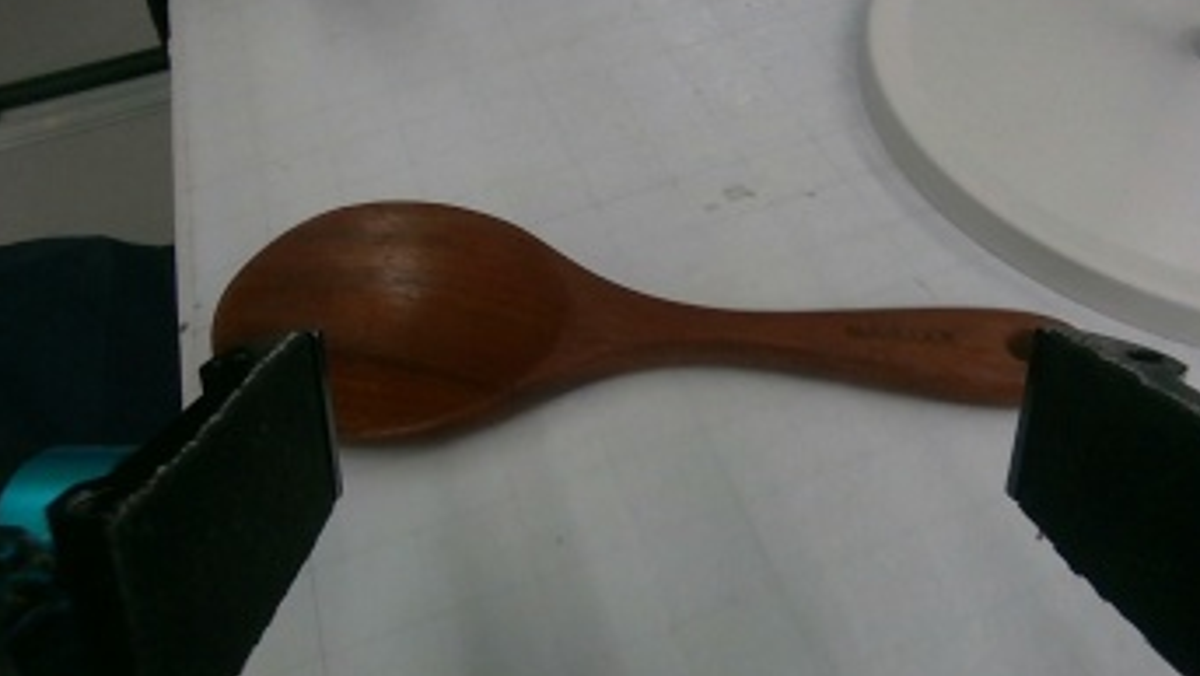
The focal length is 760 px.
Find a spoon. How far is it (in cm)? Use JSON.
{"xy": [470, 323], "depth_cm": 18.8}
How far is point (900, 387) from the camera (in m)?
0.180
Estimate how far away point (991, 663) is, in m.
0.146
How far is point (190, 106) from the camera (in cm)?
26.5
